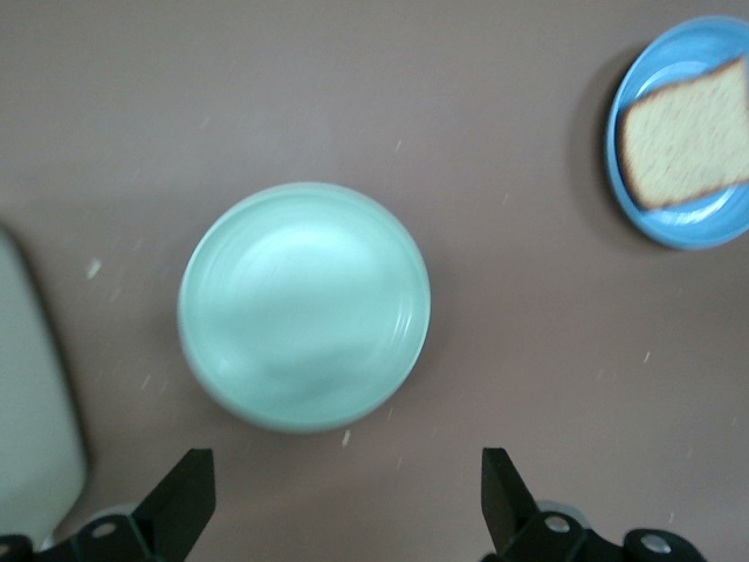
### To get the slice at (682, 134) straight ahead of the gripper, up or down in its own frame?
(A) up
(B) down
A

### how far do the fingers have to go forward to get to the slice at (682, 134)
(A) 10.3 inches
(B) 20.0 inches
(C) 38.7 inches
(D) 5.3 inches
A

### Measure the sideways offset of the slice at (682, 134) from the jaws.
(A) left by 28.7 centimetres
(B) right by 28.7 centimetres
B

